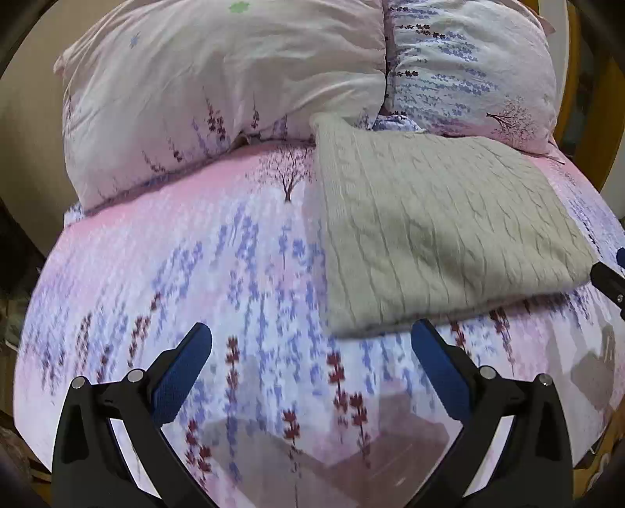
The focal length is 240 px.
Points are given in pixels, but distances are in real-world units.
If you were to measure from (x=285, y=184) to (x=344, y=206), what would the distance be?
4.73 inches

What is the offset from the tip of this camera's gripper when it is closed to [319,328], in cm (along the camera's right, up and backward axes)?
(0.5, -1.2, -1.4)

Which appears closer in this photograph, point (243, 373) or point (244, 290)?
point (243, 373)

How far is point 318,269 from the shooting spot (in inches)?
6.70

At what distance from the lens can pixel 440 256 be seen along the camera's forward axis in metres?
0.12

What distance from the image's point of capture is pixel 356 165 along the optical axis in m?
0.15

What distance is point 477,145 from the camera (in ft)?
0.65

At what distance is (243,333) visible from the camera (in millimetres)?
149

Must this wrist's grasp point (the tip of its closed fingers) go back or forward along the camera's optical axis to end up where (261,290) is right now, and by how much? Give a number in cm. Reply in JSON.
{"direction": "forward", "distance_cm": 3.7}

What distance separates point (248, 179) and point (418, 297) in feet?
0.70

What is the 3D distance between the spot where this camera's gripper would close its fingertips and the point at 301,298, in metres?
0.03

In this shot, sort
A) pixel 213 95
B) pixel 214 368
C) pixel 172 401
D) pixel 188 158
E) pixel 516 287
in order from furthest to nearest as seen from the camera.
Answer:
pixel 188 158
pixel 213 95
pixel 214 368
pixel 516 287
pixel 172 401

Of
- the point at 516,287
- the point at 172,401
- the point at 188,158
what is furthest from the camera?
the point at 188,158

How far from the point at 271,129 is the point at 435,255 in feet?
0.82

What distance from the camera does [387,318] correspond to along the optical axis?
0.401ft

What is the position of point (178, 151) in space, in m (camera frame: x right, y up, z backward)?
(-0.171, 0.132, -0.253)

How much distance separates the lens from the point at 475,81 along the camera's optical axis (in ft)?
0.73

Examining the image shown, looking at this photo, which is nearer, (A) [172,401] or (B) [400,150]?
(A) [172,401]

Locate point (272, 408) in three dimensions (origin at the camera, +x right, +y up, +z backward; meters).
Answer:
(-0.023, -0.089, -0.117)

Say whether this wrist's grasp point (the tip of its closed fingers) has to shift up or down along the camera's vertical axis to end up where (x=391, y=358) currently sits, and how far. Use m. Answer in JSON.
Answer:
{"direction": "down", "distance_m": 0.027}

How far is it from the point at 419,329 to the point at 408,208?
65 millimetres

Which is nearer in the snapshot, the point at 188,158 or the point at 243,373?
the point at 243,373

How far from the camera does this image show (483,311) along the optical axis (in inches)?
5.29

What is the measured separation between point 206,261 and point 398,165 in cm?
17.0

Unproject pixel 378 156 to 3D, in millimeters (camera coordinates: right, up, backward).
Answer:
(49, 72, -162)

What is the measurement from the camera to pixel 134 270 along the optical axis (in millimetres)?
192

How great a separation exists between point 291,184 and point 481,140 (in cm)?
22.8
